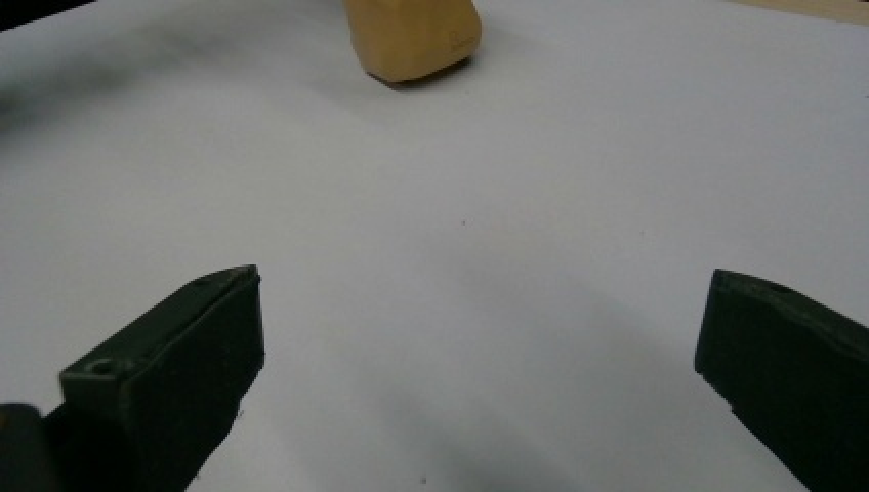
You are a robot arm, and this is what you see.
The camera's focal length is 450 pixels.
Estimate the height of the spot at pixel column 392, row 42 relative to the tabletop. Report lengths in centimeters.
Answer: 3.3 cm
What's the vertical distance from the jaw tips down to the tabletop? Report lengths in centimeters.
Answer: 6.0 cm
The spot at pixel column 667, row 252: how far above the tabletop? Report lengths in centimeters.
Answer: 0.0 cm
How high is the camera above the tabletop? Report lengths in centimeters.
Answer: 15.0 cm
